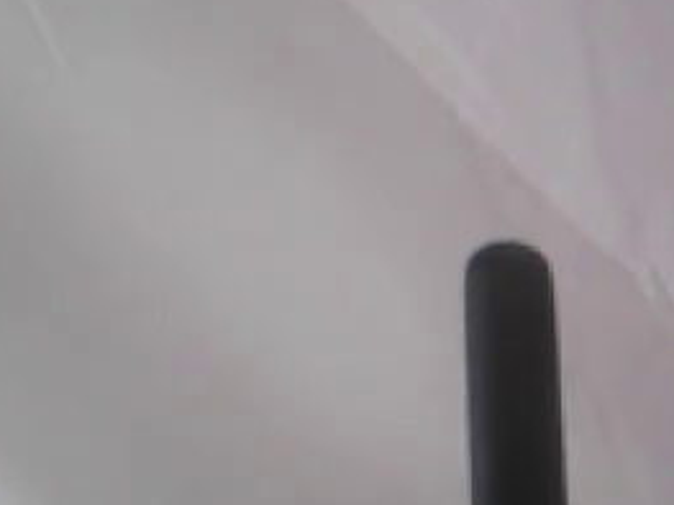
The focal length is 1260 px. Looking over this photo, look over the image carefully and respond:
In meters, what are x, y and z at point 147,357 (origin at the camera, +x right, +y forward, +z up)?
(-0.067, 0.463, -0.038)

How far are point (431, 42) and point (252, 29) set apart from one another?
0.058m

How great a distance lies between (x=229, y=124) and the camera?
0.426 metres

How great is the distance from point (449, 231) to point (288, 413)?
93 mm

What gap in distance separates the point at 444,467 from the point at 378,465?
2.5 centimetres

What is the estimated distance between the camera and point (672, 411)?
16.77 inches

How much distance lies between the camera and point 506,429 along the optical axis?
0.110m

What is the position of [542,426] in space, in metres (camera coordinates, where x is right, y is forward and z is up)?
(0.018, 0.110, -0.015)

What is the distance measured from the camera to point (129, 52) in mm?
425

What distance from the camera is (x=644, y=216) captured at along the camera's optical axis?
1.330ft

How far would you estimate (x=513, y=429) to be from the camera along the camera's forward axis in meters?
0.110

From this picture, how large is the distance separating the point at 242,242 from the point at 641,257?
0.136 m

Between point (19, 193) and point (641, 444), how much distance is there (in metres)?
0.232

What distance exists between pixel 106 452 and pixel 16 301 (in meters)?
0.065

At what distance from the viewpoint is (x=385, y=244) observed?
42.8cm

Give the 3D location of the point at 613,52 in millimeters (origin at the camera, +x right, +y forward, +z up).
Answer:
(86, 390, 63)

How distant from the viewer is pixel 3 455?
0.494 metres

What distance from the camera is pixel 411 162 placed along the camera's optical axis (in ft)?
1.368
